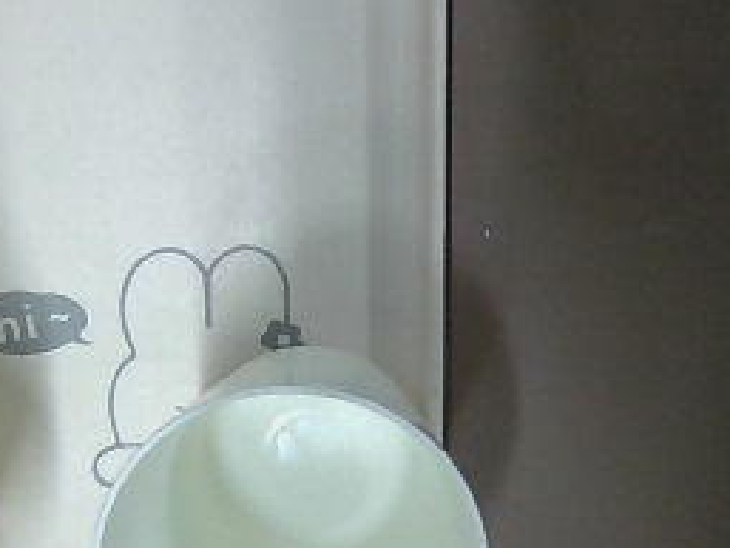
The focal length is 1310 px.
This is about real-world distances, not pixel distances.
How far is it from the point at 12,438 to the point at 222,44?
0.10m

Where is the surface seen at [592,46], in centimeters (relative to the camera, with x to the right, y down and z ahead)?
(5.0, -5.0, 29.0)

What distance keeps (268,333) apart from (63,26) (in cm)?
8.0

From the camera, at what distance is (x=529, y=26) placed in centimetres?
29.0

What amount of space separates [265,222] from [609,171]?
3.07 inches

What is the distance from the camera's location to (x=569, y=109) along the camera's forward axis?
0.29m

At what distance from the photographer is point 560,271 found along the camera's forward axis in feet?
0.98

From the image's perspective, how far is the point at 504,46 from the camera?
11.44 inches

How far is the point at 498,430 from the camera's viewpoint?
1.001 ft

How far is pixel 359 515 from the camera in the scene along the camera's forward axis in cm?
30.4

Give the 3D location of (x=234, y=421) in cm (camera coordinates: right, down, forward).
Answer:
(-3.0, 3.4, 30.2)

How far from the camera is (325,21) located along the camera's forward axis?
288 mm

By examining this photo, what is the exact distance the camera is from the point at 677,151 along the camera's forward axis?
29.3 cm

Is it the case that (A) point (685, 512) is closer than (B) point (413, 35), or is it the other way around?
(B) point (413, 35)

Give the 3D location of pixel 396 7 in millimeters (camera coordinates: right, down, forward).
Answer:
(7, -58, 286)

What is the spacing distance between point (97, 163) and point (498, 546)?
0.420 ft

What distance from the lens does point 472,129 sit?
294 mm

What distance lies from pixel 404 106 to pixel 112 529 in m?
0.11
